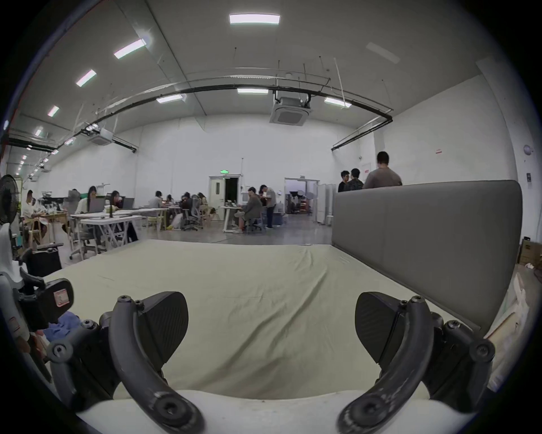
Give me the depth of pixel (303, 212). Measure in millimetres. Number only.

8172

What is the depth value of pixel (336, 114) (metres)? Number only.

6.352

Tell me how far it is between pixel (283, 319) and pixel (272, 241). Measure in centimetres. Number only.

340.8

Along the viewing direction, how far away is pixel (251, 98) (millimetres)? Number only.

5544

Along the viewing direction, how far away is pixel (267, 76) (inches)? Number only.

116.6

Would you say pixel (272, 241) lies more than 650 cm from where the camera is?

no

